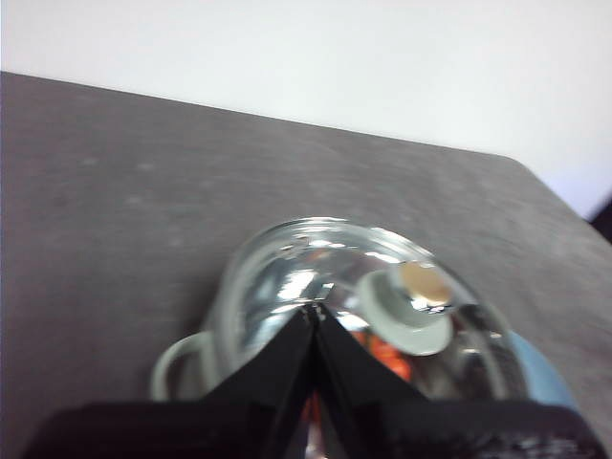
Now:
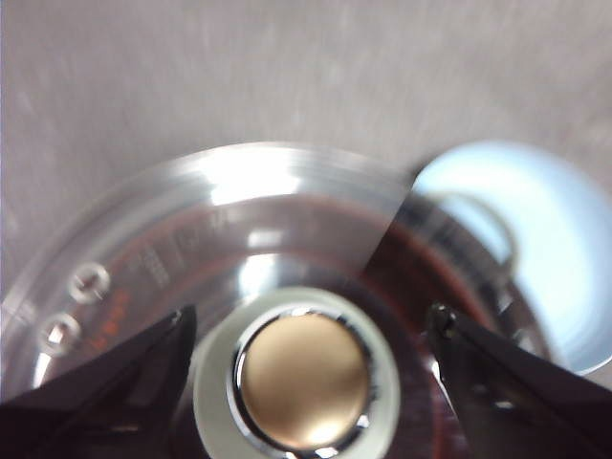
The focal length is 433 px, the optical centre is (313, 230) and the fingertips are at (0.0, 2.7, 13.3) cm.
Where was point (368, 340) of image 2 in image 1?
[451, 287]
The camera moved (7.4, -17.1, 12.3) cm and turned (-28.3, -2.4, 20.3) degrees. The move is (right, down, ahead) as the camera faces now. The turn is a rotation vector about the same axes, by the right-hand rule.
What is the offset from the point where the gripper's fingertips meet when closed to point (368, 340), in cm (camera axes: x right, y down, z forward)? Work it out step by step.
Match in image 1: (451, 287)
Lens distortion: small
Without the rotation = (451, 287) rotated by (28.3, 2.4, -20.3) degrees = (456, 6)
Disparity in y = 6 - 340 = -334 px
Pixels from centre = 6 - 230 = -224 px
Depth = (focal length * move down - pixels from centre * move ahead) / disparity = (433 * (-17.1) - (-224) * 12.3) / (-334) = (-7404.3 - (-2755.2)) / (-334) = -4649.1 / (-334) = 13.9 cm
Right of the camera = (x - centre x) * depth / focal length = (368 - 313) * 13.9 / 433 = 1.8 cm
Down from the camera = (y - centre y) * depth / focal length = (340 - 230) * 13.9 / 433 = 3.5 cm
Offset = (right, down, depth) - fingertips = (1.8, 3.5, 13.9) - (0.0, 2.7, 13.3) = (1.8, 0.8, 0.6) cm
Would the fingertips close on that exact spot? maybe
